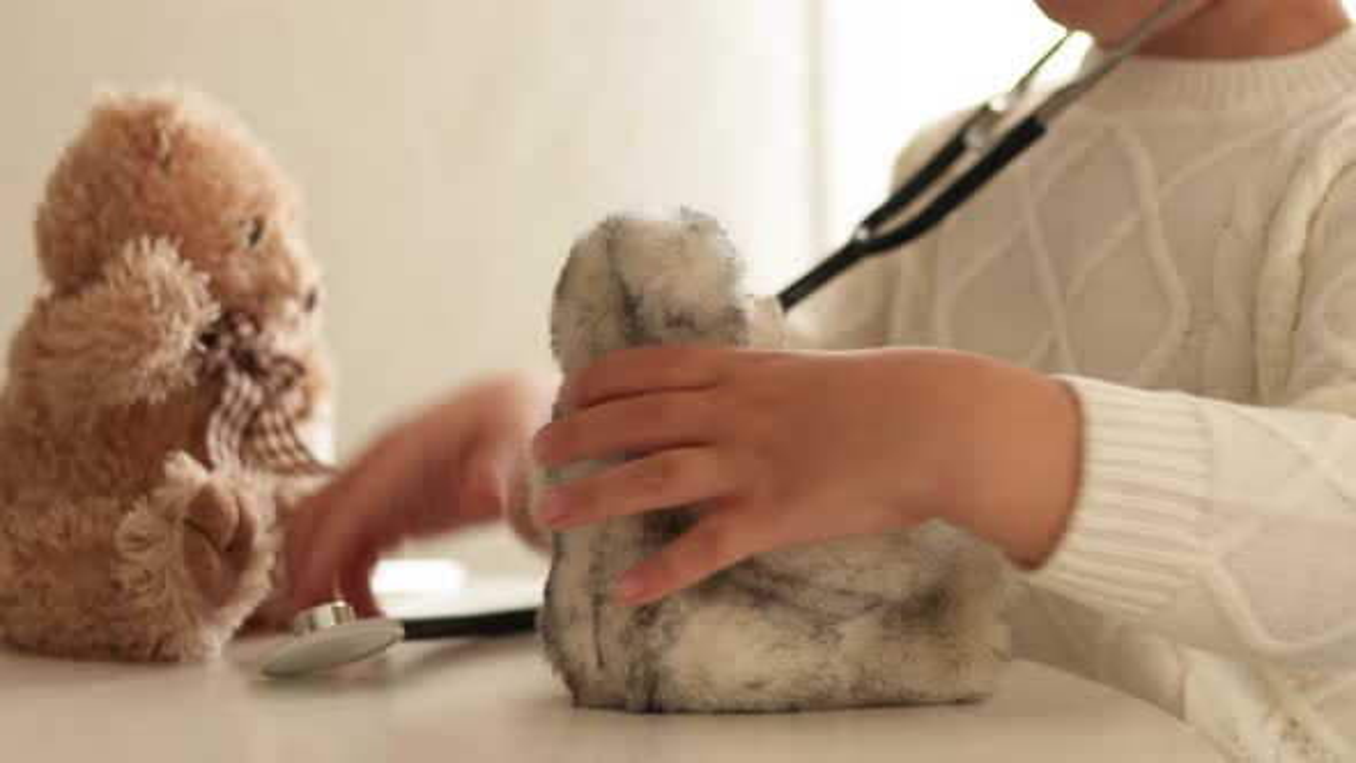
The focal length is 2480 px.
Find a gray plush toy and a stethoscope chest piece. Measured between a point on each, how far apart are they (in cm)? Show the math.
Gray plush toy: at (764, 598), depth ≈ 60.8 cm
Stethoscope chest piece: at (329, 642), depth ≈ 66.5 cm
Gap across the image ≈ 11.6 cm
Depth gap = 66.5 - 60.8 = 5.7 cm
Total distance = √(gap across the image² + depth gap²) = √(11.6² + 5.7²) = 12.9 cm
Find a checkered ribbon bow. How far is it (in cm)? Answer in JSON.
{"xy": [256, 403], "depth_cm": 77.3}
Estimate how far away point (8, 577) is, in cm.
72.9
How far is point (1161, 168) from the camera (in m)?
0.83
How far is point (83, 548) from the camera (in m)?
0.72
